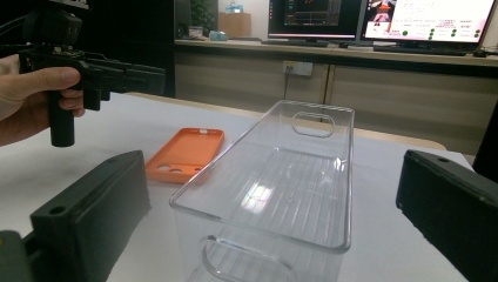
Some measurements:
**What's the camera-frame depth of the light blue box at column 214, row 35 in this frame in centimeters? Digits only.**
190.8

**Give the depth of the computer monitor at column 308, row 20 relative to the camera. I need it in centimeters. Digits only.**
170.5

